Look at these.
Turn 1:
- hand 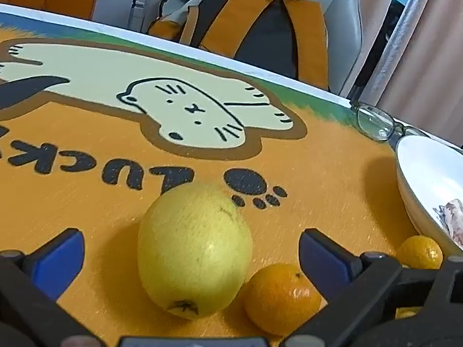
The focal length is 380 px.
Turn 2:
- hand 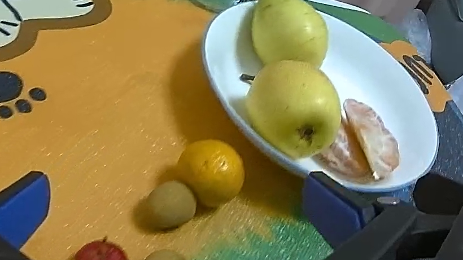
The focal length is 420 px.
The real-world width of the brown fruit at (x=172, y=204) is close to 2.7 cm.
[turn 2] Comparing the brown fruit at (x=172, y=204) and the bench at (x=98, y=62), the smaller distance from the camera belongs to the brown fruit.
